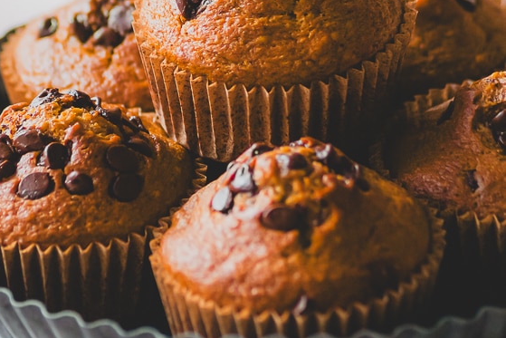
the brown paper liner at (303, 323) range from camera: 0.358 m.
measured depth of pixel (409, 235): 0.372 m.
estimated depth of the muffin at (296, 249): 0.361 m.
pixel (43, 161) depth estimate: 0.392 m.
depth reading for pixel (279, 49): 0.398 m.
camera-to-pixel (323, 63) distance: 0.398 m.
